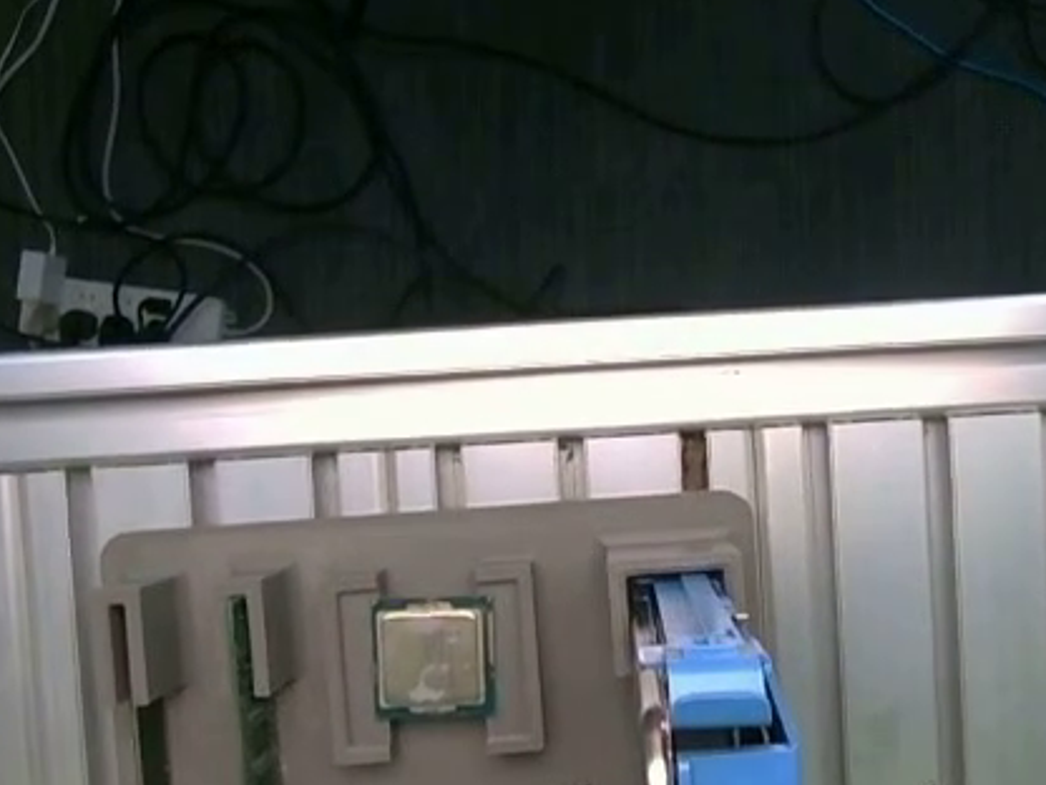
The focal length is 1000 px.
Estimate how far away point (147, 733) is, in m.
0.302
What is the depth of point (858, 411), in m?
0.325
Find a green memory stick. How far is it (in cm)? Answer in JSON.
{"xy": [247, 763], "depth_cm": 29.0}
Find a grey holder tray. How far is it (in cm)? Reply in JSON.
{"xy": [300, 564], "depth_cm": 31.1}
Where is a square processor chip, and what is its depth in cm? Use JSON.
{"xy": [431, 655], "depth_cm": 30.2}
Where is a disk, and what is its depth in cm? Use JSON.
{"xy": [715, 705], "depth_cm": 16.1}
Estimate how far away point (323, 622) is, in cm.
30.4
